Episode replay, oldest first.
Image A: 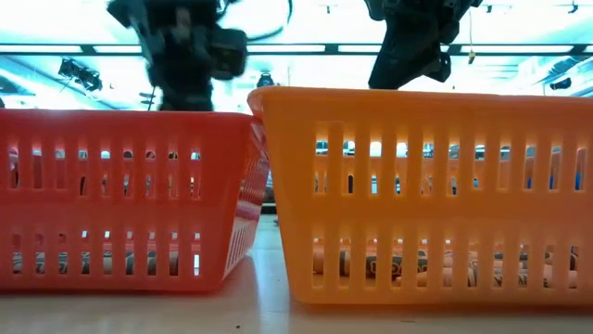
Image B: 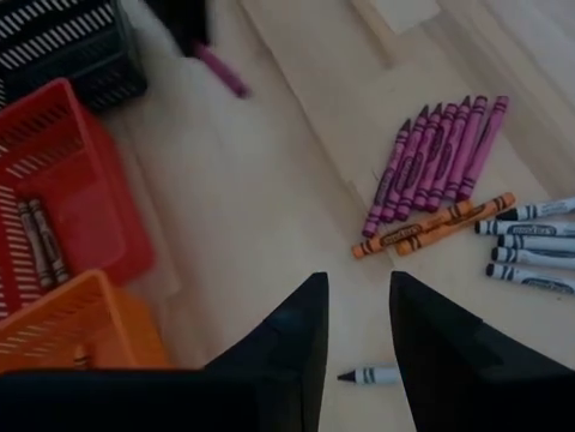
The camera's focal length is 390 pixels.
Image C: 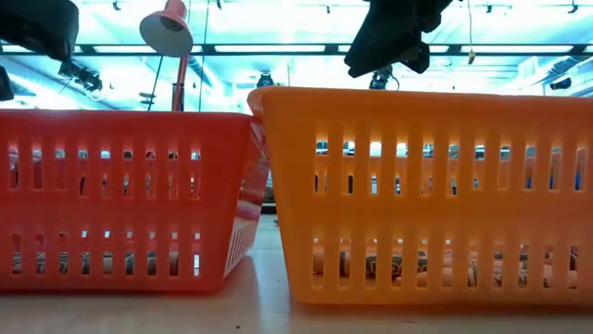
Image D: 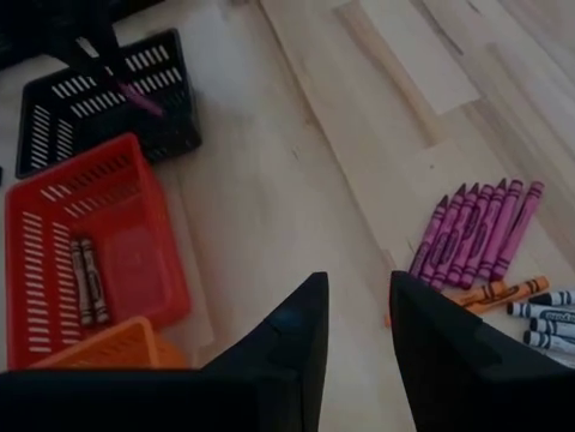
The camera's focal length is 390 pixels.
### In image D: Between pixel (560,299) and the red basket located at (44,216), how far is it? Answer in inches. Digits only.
15.5

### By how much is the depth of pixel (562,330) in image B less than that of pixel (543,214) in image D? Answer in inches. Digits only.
2.0

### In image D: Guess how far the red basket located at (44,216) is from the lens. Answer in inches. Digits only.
13.4

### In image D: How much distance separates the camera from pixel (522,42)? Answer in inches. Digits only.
13.2

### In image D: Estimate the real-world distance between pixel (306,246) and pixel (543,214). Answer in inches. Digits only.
7.0

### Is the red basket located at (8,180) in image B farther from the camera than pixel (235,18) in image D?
No.

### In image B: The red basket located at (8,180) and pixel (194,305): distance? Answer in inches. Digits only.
7.5

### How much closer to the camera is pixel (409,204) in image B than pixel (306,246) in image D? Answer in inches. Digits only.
1.9

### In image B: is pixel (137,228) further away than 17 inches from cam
No.

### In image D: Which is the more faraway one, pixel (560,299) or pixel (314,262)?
pixel (314,262)

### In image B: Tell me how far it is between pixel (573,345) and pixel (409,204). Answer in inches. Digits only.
5.0

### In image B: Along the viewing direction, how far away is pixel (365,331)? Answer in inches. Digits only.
9.7

